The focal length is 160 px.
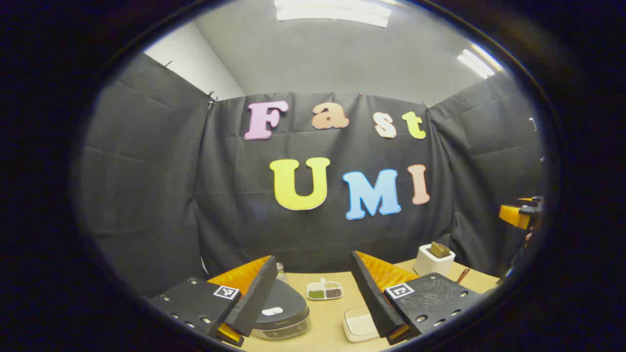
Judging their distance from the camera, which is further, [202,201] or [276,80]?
[276,80]

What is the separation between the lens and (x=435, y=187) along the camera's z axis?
928 mm

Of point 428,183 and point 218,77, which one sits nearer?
point 428,183

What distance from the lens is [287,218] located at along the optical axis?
0.866 metres

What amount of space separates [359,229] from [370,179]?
0.355 metres

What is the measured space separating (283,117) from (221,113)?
0.497 meters

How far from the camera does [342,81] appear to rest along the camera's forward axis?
177.2cm

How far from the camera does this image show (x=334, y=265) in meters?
0.842

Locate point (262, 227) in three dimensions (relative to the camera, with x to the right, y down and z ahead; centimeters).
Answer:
(-29.8, 31.2, 84.6)

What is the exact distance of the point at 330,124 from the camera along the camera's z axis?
0.958 meters

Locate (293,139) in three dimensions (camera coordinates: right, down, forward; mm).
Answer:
(-121, -291, 934)

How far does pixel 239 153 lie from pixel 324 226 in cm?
73.7

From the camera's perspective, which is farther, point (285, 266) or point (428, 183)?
point (428, 183)

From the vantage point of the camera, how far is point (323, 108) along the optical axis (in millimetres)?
964

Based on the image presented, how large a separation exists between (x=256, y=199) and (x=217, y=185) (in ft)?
0.921

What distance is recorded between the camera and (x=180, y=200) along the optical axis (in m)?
0.676

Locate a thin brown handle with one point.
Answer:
(462,275)

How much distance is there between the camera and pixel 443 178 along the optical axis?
0.909 metres
